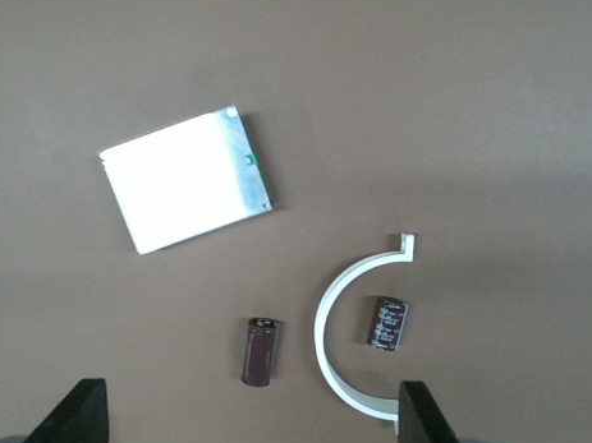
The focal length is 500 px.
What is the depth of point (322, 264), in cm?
49.2
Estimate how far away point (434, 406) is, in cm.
13.3
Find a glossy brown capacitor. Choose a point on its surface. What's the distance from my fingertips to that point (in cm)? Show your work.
Where the fingertips would meet: at (253, 408), depth ≈ 16.4 cm
Glossy brown capacitor: at (261, 340), depth ≈ 47.6 cm
Forward = object depth − fingertip depth = 47.6 − 16.4 = 31.2 cm
Right of the fingertips ≈ -1.1 cm
Down from the fingertips ≈ 5.2 cm
Total distance = √(forward² + right² + down²) = √(31.2² + (-1.1)² + 5.2²) = 31.6 cm
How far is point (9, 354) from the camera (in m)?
0.51
